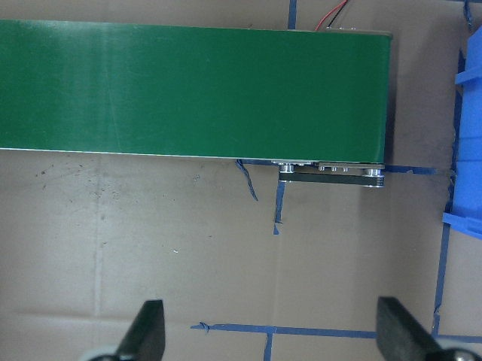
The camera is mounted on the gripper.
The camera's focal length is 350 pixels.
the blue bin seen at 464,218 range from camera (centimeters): 44.3
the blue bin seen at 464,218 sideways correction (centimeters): right 26.8
